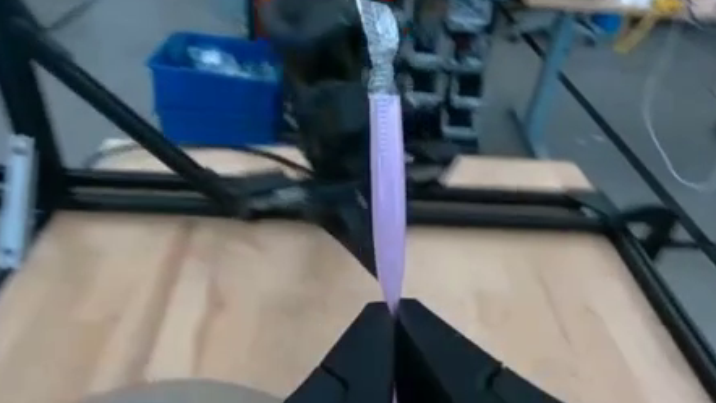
the spot at 480,50 or the spot at 216,21 in front - The spot at 480,50
the spot at 156,73 camera depth - 2.31 m
camera proximity the spot at 235,86 vs the spot at 658,49 - The spot at 235,86
nearest to cam (the spot at 334,59|the spot at 668,70) - The spot at 334,59
the spot at 216,21 → the spot at 480,50 length - 2.16 m
